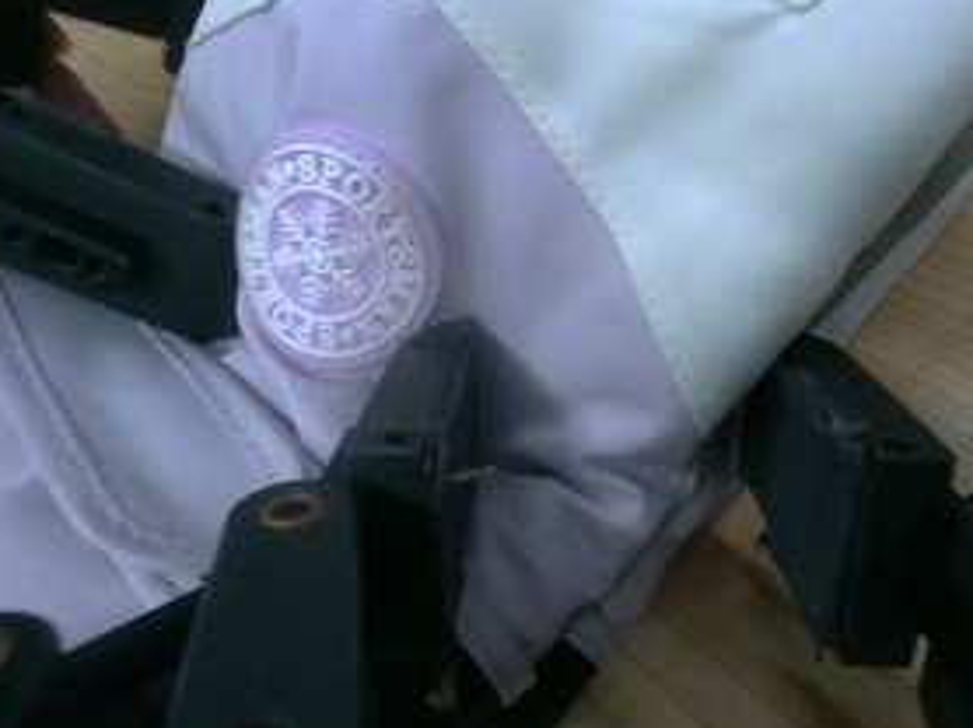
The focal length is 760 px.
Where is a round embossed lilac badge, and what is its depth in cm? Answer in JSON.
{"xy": [341, 225], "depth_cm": 9.0}
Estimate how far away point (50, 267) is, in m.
0.093
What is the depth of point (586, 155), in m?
0.084
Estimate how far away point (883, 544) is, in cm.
7.1
